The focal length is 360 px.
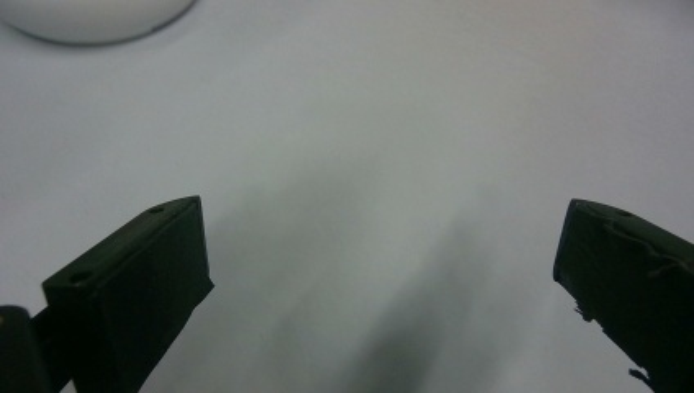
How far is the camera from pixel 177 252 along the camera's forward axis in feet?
0.258

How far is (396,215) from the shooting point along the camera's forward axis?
15.2 centimetres

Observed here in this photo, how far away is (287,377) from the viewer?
0.121m

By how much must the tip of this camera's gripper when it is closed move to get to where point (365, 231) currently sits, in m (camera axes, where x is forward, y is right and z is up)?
(0.035, -0.002, -0.008)

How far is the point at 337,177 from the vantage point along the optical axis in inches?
6.28

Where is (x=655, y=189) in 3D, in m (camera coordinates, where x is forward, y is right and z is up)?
(0.167, 0.148, 0.003)

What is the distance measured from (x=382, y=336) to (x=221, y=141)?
11.0cm

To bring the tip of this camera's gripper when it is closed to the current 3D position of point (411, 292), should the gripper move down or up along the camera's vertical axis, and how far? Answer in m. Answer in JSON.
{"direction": "down", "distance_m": 0.031}

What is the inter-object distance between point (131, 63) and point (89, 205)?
0.276 ft

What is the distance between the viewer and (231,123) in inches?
6.69

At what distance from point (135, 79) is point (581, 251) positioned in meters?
0.203

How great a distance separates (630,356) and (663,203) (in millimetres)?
136

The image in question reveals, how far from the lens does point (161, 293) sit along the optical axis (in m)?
0.072

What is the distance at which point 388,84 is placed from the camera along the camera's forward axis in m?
0.189

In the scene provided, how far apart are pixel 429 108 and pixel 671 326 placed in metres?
0.140

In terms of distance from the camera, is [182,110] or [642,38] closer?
[182,110]

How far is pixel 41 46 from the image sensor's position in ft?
0.612

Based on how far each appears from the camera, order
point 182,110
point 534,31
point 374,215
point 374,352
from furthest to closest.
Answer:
point 534,31
point 182,110
point 374,215
point 374,352

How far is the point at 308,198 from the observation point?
0.153m

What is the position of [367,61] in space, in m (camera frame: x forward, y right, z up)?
(0.196, 0.012, 0.074)

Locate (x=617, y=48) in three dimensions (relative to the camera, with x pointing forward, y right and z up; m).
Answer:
(0.215, 0.167, 0.091)

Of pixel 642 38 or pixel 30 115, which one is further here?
pixel 642 38

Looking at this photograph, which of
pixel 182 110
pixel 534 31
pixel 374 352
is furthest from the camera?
pixel 534 31

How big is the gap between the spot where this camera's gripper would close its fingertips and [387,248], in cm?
3.6

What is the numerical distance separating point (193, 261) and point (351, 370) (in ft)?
0.231

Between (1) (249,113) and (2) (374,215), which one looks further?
(1) (249,113)

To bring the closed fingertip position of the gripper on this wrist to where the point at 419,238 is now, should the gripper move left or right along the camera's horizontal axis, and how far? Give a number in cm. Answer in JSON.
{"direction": "right", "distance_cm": 2.0}
